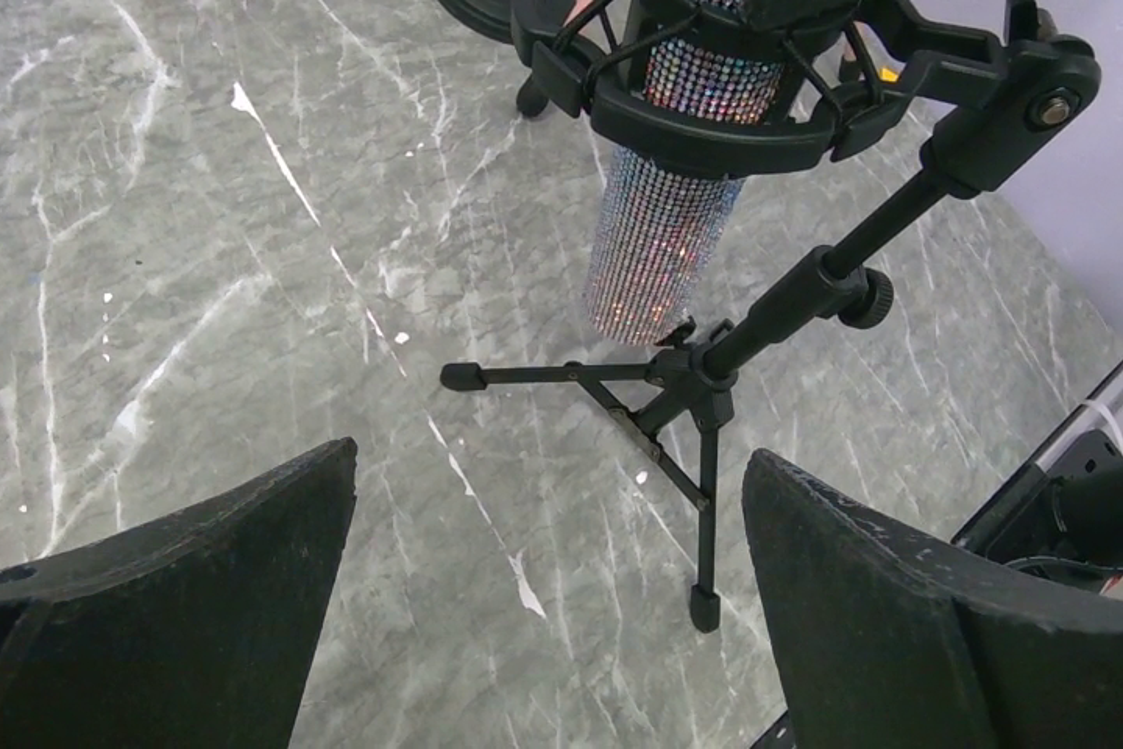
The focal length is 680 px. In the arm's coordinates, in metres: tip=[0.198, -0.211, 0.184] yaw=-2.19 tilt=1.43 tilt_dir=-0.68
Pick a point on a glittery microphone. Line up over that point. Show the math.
Glittery microphone: pixel (666, 209)
Where the gripper would land: (407, 605)
Gap right in the picture: about 0.031 m
Gap up in the picture: about 0.079 m
Picture right, in the arm's axes = (cos(yaw), sin(yaw)) = (cos(-2.19), sin(-2.19)) = (-0.580, -0.814)
Picture up, in the arm's axes = (-sin(yaw), cos(yaw)) = (0.814, -0.580)
Move = gap right * picture right + gap up * picture up = 0.031 * (-0.580, -0.814) + 0.079 * (0.814, -0.580) = (0.046, -0.071) m
Target = tip + move = (0.198, -0.211) + (0.046, -0.071) = (0.244, -0.282) m
Length of the move = sqrt(0.046^2 + (-0.071)^2) = 0.085 m
Lined up already (within 0.02 m)? 0.085 >= 0.02, so no
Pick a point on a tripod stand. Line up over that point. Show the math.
Tripod stand: pixel (992, 133)
Where the gripper would land: (407, 605)
Gap right in the picture: about 0.095 m
Gap up in the picture: about 0.082 m
Picture right, in the arm's axes = (cos(yaw), sin(yaw)) = (cos(-2.19), sin(-2.19)) = (-0.580, -0.814)
Picture up, in the arm's axes = (-sin(yaw), cos(yaw)) = (0.814, -0.580)
Move = gap right * picture right + gap up * picture up = 0.095 * (-0.580, -0.814) + 0.082 * (0.814, -0.580) = (0.012, -0.125) m
Target = tip + move = (0.198, -0.211) + (0.012, -0.125) = (0.210, -0.336) m
Length of the move = sqrt(0.012^2 + (-0.125)^2) = 0.126 m
Lined up already (within 0.02 m)? 0.126 >= 0.02, so no
